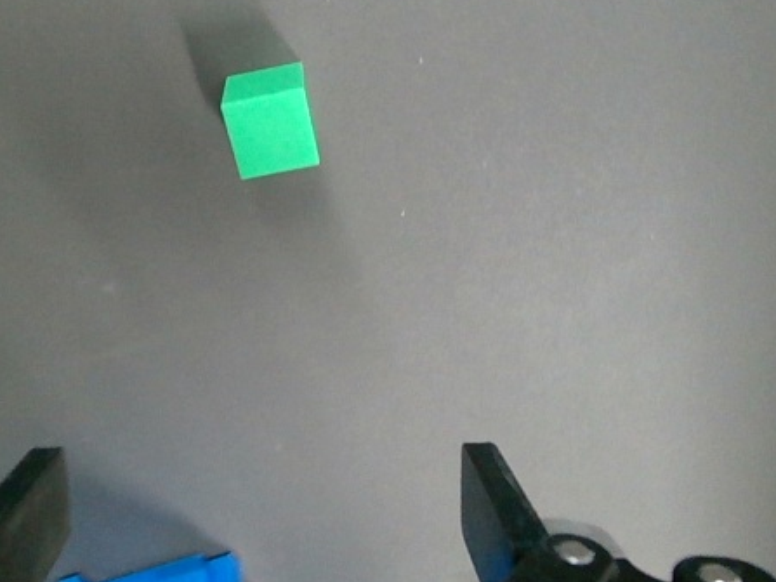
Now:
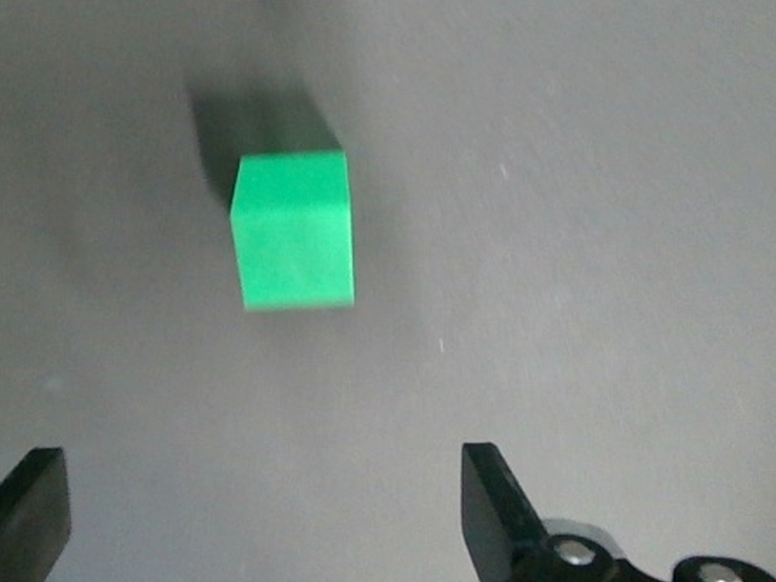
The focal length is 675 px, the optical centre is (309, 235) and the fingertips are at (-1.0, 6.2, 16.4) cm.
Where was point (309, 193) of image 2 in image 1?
[277, 85]
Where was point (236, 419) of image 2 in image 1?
[255, 301]
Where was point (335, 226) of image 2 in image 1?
[298, 103]
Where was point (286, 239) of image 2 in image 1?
[264, 118]
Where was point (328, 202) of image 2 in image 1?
[290, 88]
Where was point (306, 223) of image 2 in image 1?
[276, 104]
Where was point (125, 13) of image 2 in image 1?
out of view
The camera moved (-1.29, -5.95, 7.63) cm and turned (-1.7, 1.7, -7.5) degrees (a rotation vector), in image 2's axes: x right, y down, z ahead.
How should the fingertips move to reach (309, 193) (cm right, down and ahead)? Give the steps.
In image 1: (277, 85)
Lens distortion: small
Without the rotation = (277, 85) rotated by (1.7, -1.7, 7.5) degrees = (278, 59)
Shift in y = 59 - 193 = -134 px
Pixels from centre = 59 - 235 = -176 px
Depth = (focal length * move down - pixels from centre * move ahead) / shift = (675 * (-5.95) - (-176) * 7.63) / (-134) = (-4016.25 - (-1342.88)) / (-134) = -2673.37 / (-134) = 20.0 cm
Right of the camera = (x - centre x) * depth / focal length = (309 - 309) * 20.0 / 675 = 0.0 cm
Down from the camera = (y - centre y) * depth / focal length = (193 - 235) * 20.0 / 675 = -1.2 cm
Offset = (right, down, depth) - fingertips = (0.0, -1.2, 20.0) - (-1.0, 6.2, 16.4) = (1.0, -7.4, 3.6) cm
Between the fingers? no
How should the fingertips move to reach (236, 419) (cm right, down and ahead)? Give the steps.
In image 1: (255, 301)
Lens distortion: small
Without the rotation = (255, 301) rotated by (1.7, -1.7, 7.5) degrees = (228, 272)
Shift in y = 272 - 419 = -147 px
Pixels from centre = 272 - 235 = 37 px
Depth = (focal length * move down - pixels from centre * move ahead) / shift = (675 * (-5.95) - 37 * 7.63) / (-147) = (-4016.25 - 282.31) / (-147) = -4298.56 / (-147) = 29.2 cm
Right of the camera = (x - centre x) * depth / focal length = (236 - 309) * 29.2 / 675 = -3.2 cm
Down from the camera = (y - centre y) * depth / focal length = (419 - 235) * 29.2 / 675 = 8.0 cm
Offset = (right, down, depth) - fingertips = (-3.2, 8.0, 29.2) - (-1.0, 6.2, 16.4) = (-2.2, 1.8, 12.8) cm
Between the fingers? no
